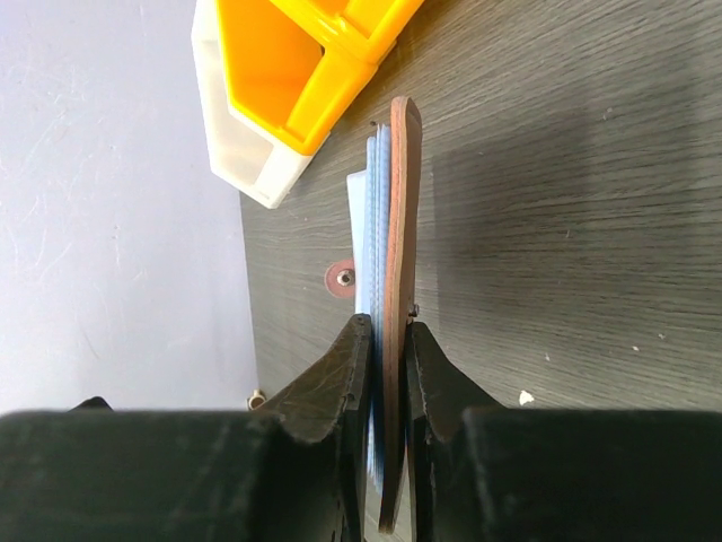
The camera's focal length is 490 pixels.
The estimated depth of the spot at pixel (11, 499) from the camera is 32 mm.
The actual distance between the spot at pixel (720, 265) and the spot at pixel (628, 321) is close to 38 mm.
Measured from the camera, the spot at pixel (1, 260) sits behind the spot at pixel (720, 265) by 545 mm.
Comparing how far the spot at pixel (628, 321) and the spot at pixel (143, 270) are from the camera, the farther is the spot at pixel (143, 270).
